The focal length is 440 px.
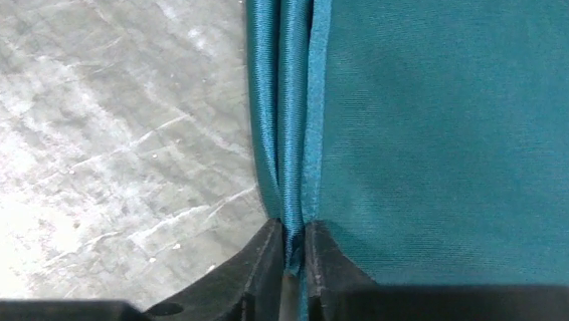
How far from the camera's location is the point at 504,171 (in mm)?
164

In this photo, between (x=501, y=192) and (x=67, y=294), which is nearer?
(x=67, y=294)

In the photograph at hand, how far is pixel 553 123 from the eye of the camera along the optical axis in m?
0.168

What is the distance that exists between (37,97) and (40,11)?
2.8cm

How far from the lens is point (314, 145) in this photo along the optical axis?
0.498ft

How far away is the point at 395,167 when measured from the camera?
0.159 meters

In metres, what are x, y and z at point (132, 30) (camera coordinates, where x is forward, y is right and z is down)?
(0.149, -0.050, -0.043)

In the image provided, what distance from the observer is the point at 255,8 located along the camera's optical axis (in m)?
0.150

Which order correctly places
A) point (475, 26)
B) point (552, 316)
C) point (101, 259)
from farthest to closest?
point (475, 26)
point (101, 259)
point (552, 316)

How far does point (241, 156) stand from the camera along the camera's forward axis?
0.153 m

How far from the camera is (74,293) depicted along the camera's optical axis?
14.2 centimetres

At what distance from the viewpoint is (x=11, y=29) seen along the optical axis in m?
0.143

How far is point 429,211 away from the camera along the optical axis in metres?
0.159

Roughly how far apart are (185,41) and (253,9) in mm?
26

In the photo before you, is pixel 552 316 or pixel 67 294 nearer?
pixel 552 316

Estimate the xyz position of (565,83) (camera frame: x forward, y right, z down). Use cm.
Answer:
(16.9, 11.4, -3.1)

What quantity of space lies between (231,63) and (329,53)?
35 millimetres

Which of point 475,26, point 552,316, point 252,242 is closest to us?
point 552,316

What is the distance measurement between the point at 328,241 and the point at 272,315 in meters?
0.025

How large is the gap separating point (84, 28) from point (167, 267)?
0.083 metres

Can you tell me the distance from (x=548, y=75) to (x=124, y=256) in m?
0.173

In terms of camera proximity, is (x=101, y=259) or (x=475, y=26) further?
(x=475, y=26)

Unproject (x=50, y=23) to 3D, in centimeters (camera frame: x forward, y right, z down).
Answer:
(14.5, -7.4, -4.4)
